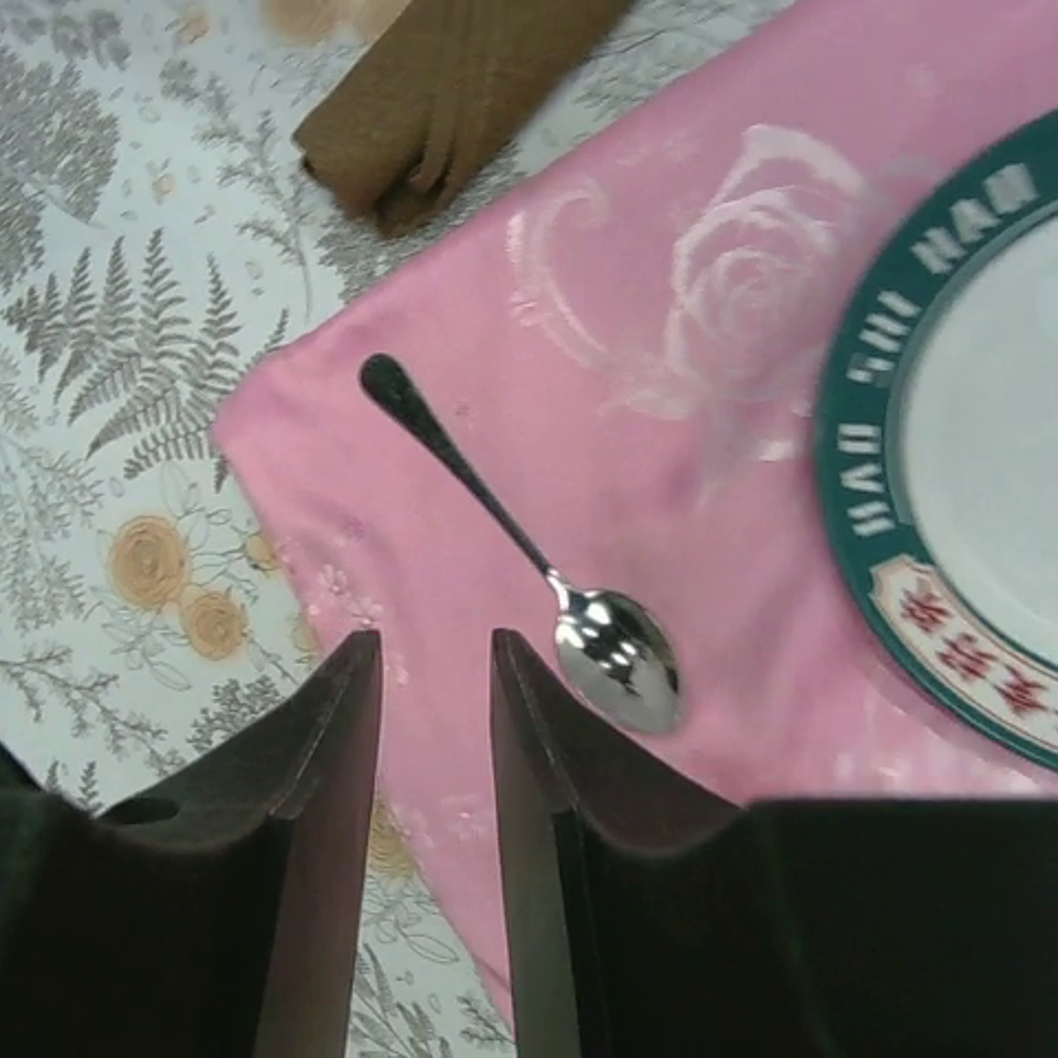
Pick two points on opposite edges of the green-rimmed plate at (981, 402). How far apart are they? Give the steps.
Actual size ≈ 16.6 cm
Opposite edges: (980, 157), (980, 728)
Size in pixels = 728 - 157 = 571 px
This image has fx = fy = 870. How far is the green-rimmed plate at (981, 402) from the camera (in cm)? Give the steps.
Distance = focal length × actual size / size in pixels = 870 × 16.6 / 571 = 25.3 cm
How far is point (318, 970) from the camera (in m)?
0.081
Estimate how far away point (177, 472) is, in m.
0.360
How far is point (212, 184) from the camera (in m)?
0.355
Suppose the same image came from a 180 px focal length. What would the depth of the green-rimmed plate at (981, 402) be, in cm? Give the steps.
Distance = focal length × actual size / size in pixels = 180 × 16.6 / 571 = 5.2 cm
